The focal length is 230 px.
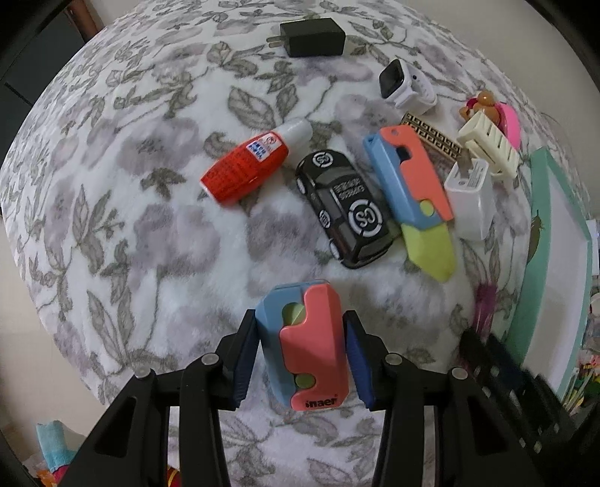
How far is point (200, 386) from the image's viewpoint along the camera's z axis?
6.0 centimetres

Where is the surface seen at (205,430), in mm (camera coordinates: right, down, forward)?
(-24, 45, 44)

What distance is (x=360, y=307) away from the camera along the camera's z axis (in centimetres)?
14.5

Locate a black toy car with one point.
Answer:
(345, 209)

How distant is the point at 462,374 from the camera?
0.068m

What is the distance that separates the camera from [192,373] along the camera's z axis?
65 millimetres

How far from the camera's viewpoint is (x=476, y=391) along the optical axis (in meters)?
0.057

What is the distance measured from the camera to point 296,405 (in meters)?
0.112

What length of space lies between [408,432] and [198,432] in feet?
0.179

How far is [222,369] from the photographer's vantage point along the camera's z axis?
0.072 metres

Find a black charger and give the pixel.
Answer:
(313,36)

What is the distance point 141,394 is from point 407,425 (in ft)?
0.265

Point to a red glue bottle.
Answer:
[247, 165]

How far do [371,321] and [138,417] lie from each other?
14.1cm

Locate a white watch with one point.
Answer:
(406,87)

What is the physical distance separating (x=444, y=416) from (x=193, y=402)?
0.283ft

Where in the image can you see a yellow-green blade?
[432,251]

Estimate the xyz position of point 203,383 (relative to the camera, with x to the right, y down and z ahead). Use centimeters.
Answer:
(-3.0, 4.0, 6.1)

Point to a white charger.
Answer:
(470, 198)

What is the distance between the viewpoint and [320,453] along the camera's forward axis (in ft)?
0.460
